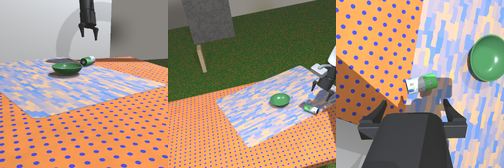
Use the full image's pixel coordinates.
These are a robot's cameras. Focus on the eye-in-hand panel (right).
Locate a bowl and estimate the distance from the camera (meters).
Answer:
(488, 58), 0.285 meters

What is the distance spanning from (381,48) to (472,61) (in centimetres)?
20.7

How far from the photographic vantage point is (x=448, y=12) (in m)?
0.257

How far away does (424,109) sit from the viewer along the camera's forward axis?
0.880 feet

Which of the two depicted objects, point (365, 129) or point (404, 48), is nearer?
point (365, 129)

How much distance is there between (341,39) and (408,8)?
146mm

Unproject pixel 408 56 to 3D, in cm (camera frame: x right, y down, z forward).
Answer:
(-2.5, -6.0, 24.9)

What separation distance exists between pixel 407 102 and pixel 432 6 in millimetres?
216

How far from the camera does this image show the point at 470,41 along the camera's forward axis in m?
0.275

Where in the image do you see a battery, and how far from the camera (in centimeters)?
(421, 83), 22.6 centimeters

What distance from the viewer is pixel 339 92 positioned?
22.8 centimetres

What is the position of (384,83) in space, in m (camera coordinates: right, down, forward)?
(-0.075, -0.002, 0.244)

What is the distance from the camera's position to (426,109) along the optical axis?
0.269 m

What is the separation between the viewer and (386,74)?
9.57 inches

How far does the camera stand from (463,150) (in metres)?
0.303

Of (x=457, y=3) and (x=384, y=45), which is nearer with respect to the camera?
(x=384, y=45)

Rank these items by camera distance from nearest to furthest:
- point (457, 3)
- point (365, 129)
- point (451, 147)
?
point (365, 129)
point (457, 3)
point (451, 147)

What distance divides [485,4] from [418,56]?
8.03 inches

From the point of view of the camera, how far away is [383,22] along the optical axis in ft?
0.760
